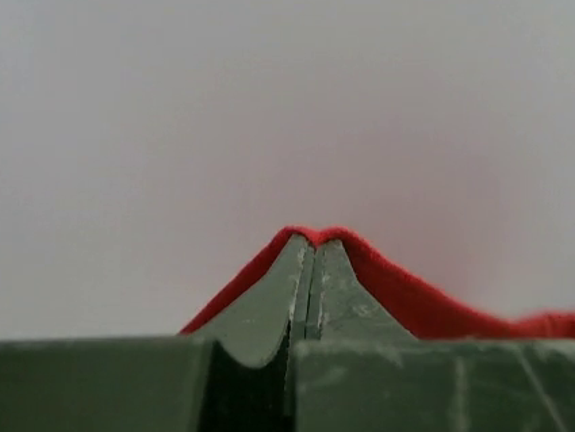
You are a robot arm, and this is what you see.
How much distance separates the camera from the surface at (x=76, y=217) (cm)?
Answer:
Roughly 64.2 centimetres from the viewpoint.
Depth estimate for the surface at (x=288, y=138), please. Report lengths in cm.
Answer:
About 65.9 centimetres from the camera.
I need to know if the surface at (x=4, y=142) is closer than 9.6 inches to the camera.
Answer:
No.
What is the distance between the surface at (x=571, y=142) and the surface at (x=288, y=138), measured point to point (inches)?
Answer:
I'd say 17.3 inches.
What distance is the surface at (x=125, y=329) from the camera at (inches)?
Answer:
It's roughly 27.8 inches from the lens.
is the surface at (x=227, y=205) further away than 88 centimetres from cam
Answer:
No.
